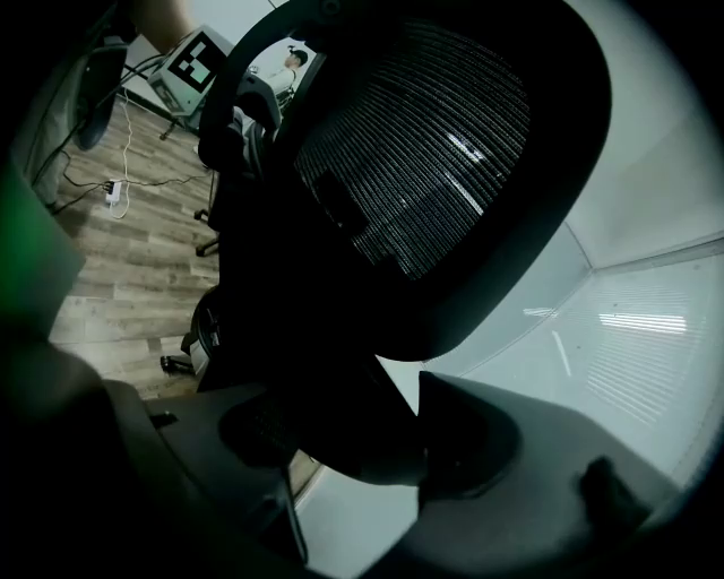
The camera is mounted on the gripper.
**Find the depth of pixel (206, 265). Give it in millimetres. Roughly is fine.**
964 millimeters

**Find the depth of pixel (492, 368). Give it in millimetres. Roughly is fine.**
884 millimeters

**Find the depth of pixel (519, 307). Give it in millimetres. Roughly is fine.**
969 millimeters

